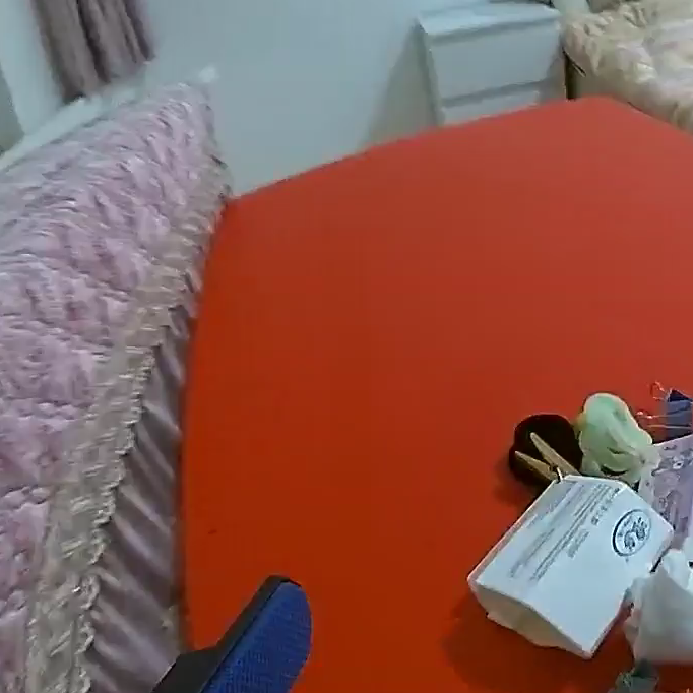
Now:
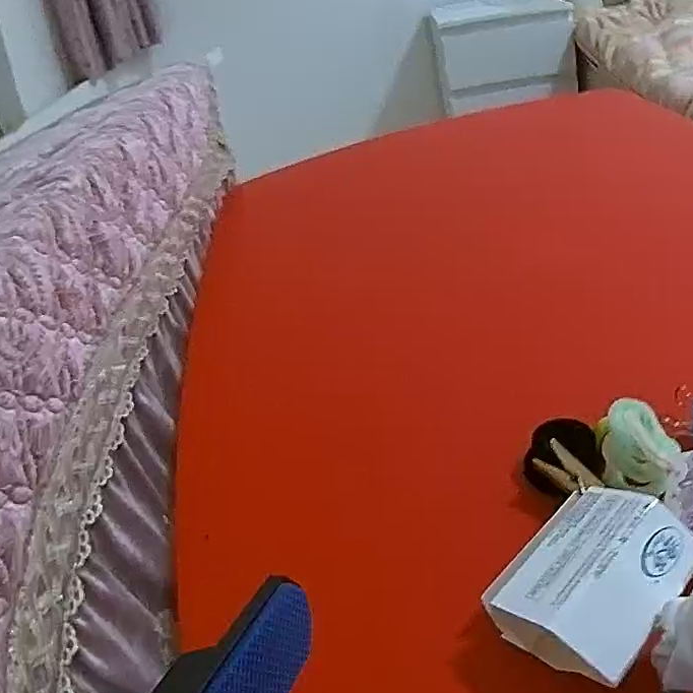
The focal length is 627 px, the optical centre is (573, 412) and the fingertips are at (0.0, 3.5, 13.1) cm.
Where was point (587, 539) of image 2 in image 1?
[562, 522]
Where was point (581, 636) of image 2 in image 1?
[557, 610]
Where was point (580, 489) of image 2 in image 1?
[559, 478]
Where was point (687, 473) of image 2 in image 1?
[660, 462]
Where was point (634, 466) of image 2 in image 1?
[609, 457]
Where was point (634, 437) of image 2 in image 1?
[609, 429]
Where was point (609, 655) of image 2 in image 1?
[583, 629]
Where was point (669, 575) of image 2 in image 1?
[638, 554]
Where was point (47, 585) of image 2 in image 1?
[63, 579]
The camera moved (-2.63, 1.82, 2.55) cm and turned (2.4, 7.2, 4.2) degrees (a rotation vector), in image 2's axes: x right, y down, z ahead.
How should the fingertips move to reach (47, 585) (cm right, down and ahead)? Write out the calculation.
In image 1: (63, 579)
Lens distortion: too large to triangulate
Depth by eye: about 20.8 cm
Right of the camera: about -24.8 cm
Down from the camera: about 8.2 cm
Offset = (right, down, depth) - fingertips = (-24.8, 8.2, 20.8) - (0.0, 3.5, 13.1) = (-24.8, 4.7, 7.7) cm
Between the fingers? no
